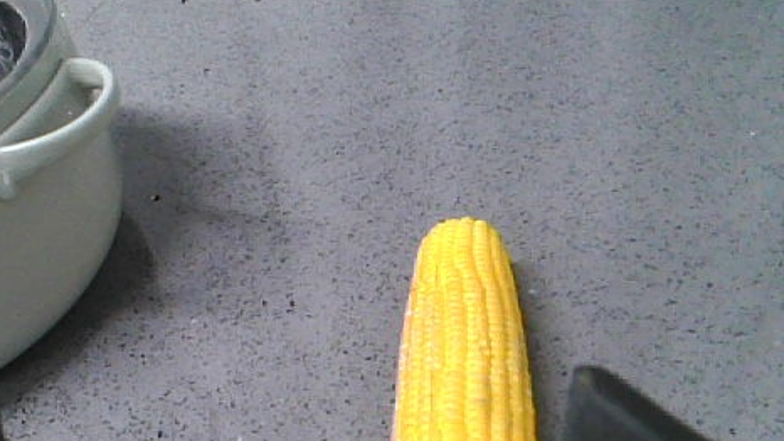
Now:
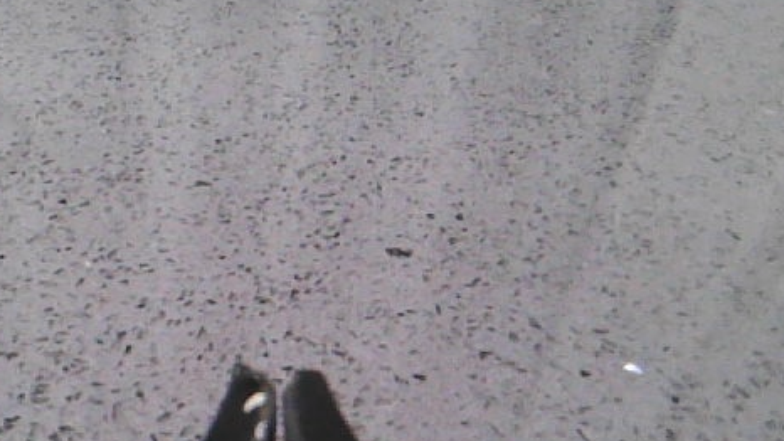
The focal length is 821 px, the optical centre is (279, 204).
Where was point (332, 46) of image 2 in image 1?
out of view
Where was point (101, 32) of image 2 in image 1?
out of view
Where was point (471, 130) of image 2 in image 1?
out of view
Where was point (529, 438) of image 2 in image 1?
out of view
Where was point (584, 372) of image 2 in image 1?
out of view
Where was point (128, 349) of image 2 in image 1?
out of view
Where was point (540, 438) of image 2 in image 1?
out of view
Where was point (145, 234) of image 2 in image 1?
out of view
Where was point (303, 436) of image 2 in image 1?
on the gripper
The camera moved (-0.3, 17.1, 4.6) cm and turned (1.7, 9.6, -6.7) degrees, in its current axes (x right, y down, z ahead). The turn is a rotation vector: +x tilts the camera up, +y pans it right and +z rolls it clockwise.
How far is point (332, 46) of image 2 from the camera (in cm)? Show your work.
Same point in image 1: out of view, so can't triangulate
Depth ~ 28.3 cm
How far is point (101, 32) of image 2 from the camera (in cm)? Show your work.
Same point in image 1: out of view, so can't triangulate
Depth ~ 28.1 cm
